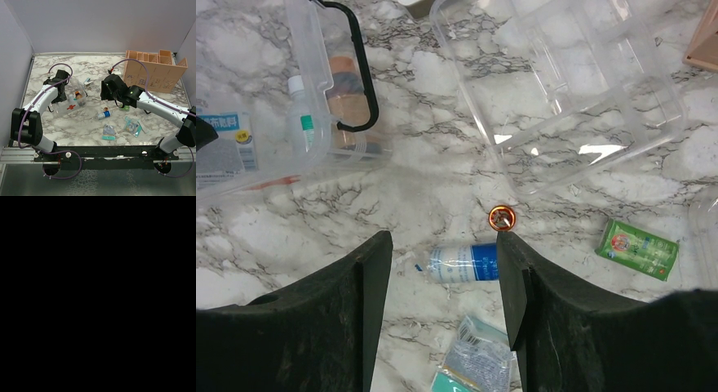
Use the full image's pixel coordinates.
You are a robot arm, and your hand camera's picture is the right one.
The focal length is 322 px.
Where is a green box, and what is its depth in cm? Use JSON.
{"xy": [636, 248], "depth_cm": 26.6}
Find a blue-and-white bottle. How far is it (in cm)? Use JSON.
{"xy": [465, 261], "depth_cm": 29.1}
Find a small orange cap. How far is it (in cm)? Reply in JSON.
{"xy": [502, 217], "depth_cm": 30.6}
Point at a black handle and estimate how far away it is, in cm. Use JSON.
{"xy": [362, 62], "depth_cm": 26.8}
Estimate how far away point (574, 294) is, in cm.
7.6
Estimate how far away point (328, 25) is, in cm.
34.8
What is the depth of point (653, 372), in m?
0.040
